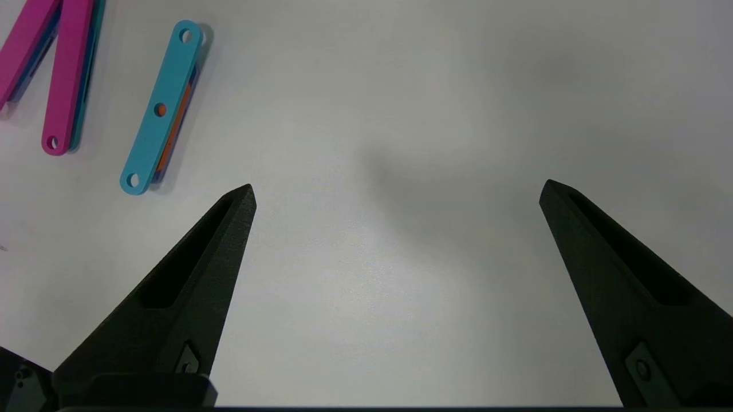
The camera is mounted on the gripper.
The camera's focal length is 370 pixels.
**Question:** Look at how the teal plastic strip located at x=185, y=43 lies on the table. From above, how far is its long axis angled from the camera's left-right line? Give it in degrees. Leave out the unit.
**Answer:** 67

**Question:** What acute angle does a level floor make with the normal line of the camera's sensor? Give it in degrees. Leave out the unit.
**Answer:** 79

